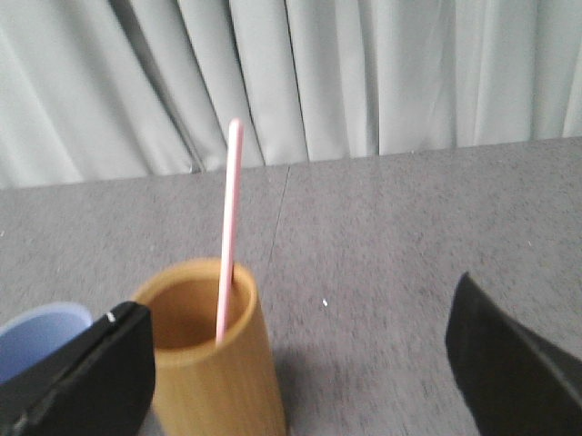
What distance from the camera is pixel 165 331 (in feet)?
0.983

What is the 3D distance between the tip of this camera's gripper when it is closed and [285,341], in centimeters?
29.7

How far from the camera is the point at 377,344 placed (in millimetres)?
382

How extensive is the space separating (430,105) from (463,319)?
58.5 cm

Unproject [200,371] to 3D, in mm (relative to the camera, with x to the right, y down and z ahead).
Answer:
(-47, 87, 241)

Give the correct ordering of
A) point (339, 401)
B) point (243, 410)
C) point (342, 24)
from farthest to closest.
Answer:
1. point (342, 24)
2. point (339, 401)
3. point (243, 410)

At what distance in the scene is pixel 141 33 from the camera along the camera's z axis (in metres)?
0.617

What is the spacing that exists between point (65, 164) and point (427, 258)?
0.599m

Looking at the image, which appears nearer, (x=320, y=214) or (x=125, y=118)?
(x=320, y=214)

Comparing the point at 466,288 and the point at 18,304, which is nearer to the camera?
the point at 466,288

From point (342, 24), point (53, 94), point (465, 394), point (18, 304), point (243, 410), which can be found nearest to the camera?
point (465, 394)

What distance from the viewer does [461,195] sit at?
1.823ft

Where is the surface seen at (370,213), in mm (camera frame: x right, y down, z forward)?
(102, 8, 551)

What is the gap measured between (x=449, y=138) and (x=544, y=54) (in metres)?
0.156

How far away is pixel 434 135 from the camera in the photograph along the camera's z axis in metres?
0.662

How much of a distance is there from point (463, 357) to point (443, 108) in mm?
594

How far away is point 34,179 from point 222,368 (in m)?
0.675

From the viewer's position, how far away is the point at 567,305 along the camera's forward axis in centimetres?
38.8

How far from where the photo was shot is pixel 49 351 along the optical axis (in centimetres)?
32.9

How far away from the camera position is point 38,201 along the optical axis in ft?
2.364

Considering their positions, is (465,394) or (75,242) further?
(75,242)

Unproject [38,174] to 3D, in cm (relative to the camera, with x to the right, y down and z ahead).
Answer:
(-42.3, -5.6, 76.6)

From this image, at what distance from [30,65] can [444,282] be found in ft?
2.068

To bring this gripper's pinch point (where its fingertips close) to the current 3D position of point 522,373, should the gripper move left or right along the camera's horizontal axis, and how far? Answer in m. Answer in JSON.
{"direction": "right", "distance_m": 0.039}

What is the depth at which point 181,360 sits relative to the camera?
9.32 inches

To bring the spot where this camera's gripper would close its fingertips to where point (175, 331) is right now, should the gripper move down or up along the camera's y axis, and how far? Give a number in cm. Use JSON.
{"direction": "down", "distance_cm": 5.2}

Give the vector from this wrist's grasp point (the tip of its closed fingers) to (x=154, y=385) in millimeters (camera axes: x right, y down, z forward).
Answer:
(-38, 15, 2)
